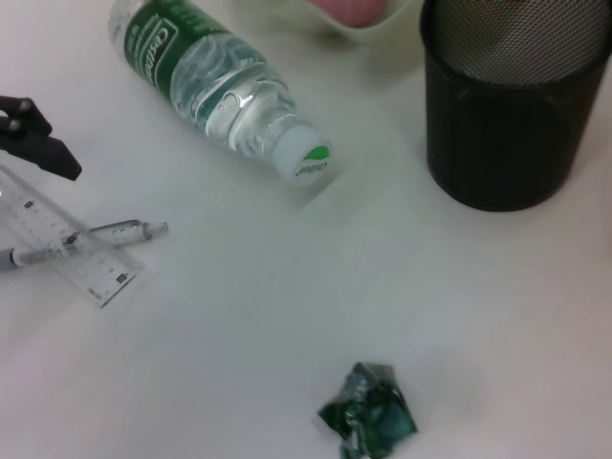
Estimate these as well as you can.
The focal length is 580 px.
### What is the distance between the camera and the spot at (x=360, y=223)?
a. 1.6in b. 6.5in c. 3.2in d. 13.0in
d.

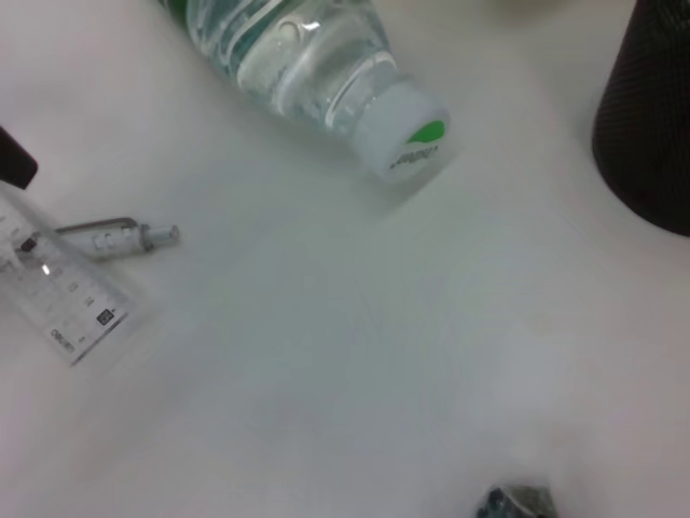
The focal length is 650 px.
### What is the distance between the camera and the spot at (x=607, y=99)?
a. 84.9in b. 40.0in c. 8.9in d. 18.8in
c.

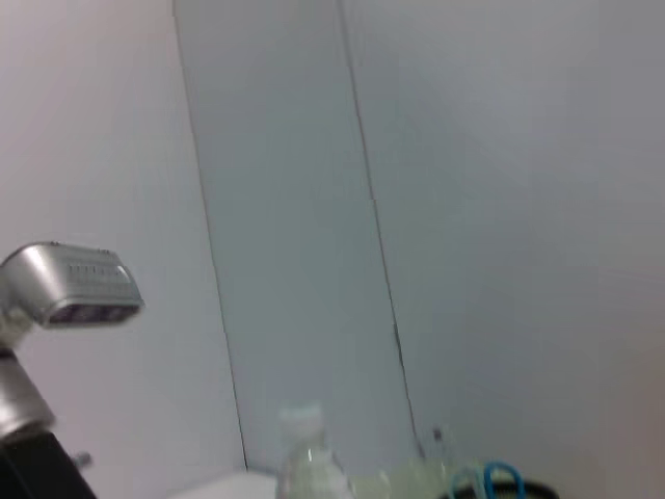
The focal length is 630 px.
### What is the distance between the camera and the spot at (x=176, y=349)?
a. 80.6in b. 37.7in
b.

